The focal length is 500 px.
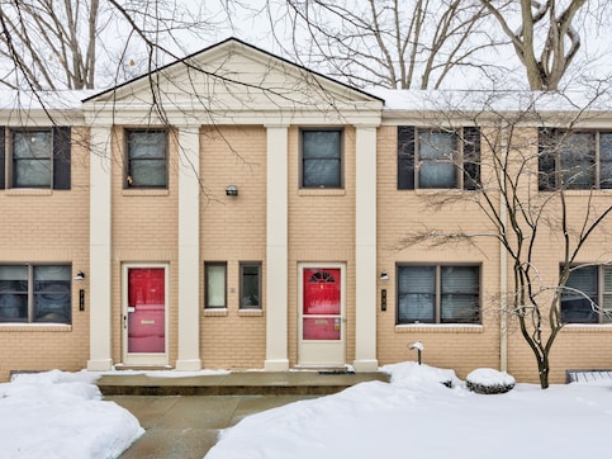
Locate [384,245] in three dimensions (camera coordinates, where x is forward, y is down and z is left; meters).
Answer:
(10.84, 0.34, -1.69)

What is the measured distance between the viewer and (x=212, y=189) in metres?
10.9

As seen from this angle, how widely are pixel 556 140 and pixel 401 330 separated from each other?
499cm

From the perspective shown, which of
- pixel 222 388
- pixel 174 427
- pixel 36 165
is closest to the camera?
pixel 174 427

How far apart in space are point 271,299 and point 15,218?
5.80 meters

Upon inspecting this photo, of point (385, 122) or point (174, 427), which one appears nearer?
point (174, 427)

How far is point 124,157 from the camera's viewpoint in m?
10.9

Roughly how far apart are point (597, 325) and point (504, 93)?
17.6 feet

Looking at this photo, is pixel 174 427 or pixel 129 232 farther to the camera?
pixel 129 232

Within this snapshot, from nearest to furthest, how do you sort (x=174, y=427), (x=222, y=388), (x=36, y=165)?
(x=174, y=427) → (x=222, y=388) → (x=36, y=165)

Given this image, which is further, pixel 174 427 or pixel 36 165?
pixel 36 165

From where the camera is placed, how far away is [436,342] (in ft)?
35.3

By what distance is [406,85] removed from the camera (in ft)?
69.6

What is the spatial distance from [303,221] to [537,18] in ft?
42.5

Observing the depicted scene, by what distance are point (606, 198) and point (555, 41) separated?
8669 millimetres

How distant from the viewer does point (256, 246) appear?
10844mm

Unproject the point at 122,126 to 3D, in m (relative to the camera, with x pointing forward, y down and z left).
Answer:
(10.76, -2.19, 3.91)

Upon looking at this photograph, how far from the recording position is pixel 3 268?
11044 millimetres

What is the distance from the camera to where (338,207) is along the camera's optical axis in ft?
35.7

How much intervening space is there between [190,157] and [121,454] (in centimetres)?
619

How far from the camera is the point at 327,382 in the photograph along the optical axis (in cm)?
959

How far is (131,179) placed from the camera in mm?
10956

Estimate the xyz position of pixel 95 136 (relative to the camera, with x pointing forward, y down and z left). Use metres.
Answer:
(10.67, -1.96, 4.44)
